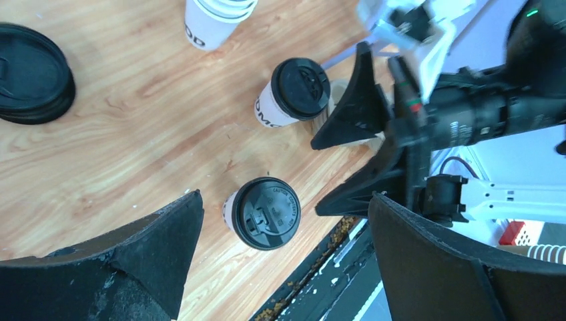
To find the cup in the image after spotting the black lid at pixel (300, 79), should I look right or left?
Left.
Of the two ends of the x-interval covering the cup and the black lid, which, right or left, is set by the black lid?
Right.
